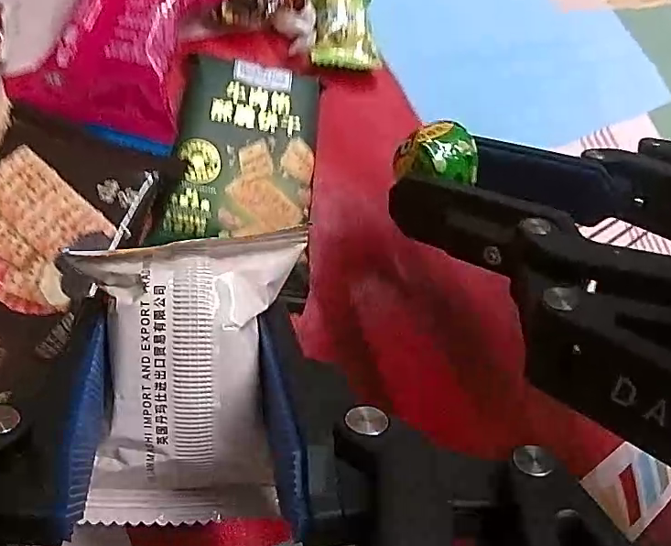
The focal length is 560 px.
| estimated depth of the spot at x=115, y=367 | 9.9 cm. |
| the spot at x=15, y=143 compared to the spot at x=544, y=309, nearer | The spot at x=544, y=309. |
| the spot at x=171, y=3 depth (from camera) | 16.5 cm. |
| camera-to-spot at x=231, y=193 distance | 16.9 cm. |
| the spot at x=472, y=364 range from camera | 19.2 cm. |
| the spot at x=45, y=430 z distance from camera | 7.3 cm. |
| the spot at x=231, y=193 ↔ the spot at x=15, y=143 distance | 6.8 cm. |
